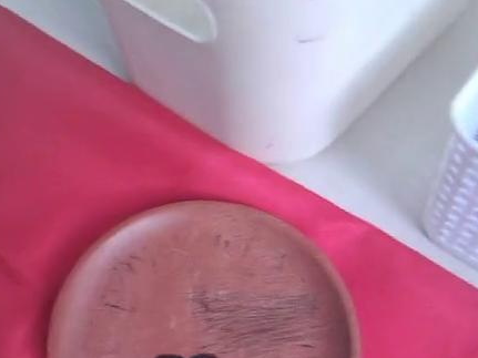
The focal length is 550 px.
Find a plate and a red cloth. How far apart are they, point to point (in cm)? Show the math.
Plate: at (191, 278), depth: about 29.0 cm
Red cloth: at (6, 151), depth: about 34.7 cm
Difference across the image: about 14.0 cm
Depth difference = 34.7 - 29.0 = 5.7 cm
Distance = sqrt(difference across the image^2 + depth difference^2) = sqrt(14.0^2 + 5.7^2) = 15.1 cm
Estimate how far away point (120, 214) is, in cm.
31.8
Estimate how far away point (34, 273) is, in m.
0.308
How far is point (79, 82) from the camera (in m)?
0.359
